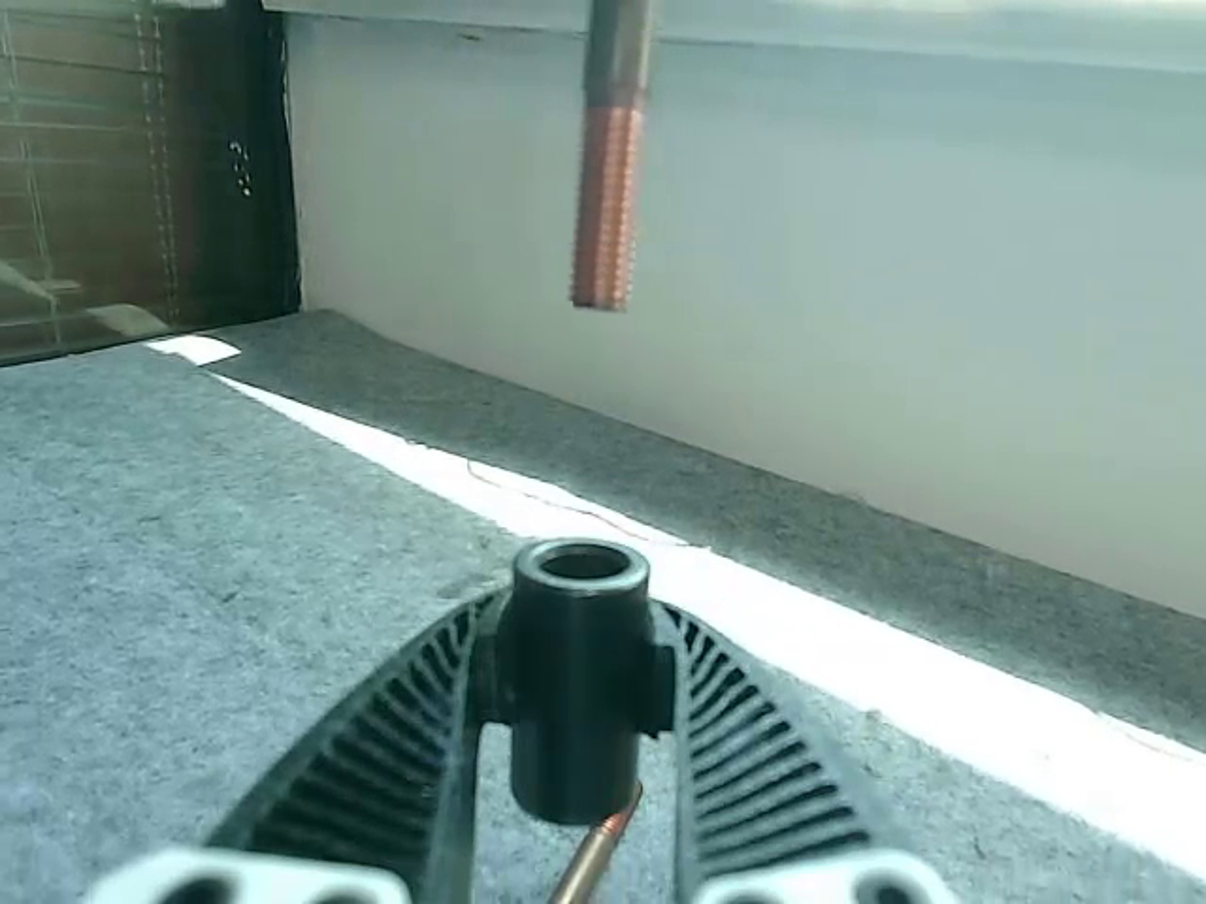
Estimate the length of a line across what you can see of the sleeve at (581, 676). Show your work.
Actual span ≈ 4.0 cm
Edges: (576, 826), (587, 540)
Span in the image = √((587 − 576)² + (826 − 540)²) = 286 px
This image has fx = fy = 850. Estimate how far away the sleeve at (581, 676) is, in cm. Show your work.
Depth = focal length × actual span / span in the image = 850 × 4.0 / 286 = 11.9 cm
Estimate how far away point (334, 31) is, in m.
0.649
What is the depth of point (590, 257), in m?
0.117
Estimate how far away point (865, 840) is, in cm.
7.9
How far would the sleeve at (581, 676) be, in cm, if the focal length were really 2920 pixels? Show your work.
Depth = focal length × actual span / span in the image = 2920 × 4.0 / 286 = 40.8 cm
